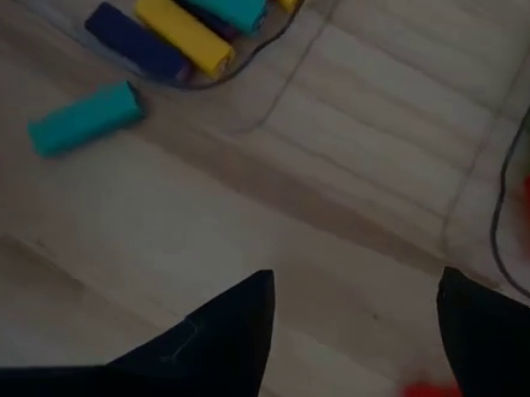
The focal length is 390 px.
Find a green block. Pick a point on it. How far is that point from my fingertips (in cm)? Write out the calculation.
Where the fingertips would meet: at (358, 284), depth ≈ 10.9 cm
Green block: at (106, 110), depth ≈ 26.9 cm
Ahead = object depth - fingertip depth = 26.9 - 10.9 = 16.0 cm
Right of the fingertips ≈ -16.0 cm
Down from the fingertips ≈ -9.4 cm
Distance = √(ahead² + right² + down²) = √(16.0² + (-16.0)² + (-9.4)²) = 24.5 cm
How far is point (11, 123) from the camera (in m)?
0.282
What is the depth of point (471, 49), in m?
0.290
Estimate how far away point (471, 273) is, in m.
0.278
